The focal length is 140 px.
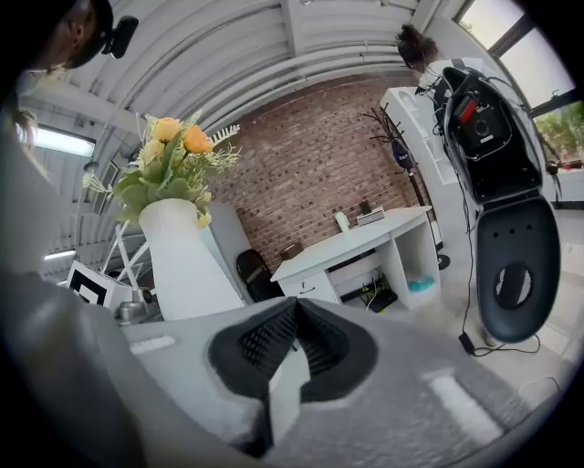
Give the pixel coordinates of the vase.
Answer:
[187,264]

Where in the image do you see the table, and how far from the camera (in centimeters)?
(366, 241), 79.9 centimeters

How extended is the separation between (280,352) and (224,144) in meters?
2.016

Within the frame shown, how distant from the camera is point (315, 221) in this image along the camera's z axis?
1.437m

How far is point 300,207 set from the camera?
1.440m

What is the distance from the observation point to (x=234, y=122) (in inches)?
56.43

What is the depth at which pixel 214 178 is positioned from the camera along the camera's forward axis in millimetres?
1526

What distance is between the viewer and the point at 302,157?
4.558 ft

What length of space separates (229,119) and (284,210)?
1.361 m

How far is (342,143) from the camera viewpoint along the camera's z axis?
1.325m

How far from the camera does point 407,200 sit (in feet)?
4.231

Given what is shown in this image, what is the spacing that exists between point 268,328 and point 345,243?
0.982 m

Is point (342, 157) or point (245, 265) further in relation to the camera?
point (342, 157)

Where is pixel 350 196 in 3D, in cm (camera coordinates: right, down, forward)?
(59.8, -36.4, 137.0)

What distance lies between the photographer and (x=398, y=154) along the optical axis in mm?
1015

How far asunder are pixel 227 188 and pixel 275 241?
2.799 feet

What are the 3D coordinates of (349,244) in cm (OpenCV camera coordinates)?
(38.3, 9.0, 91.9)

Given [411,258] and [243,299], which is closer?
[243,299]

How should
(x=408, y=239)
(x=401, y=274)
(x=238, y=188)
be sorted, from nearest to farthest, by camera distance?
(x=401, y=274), (x=408, y=239), (x=238, y=188)
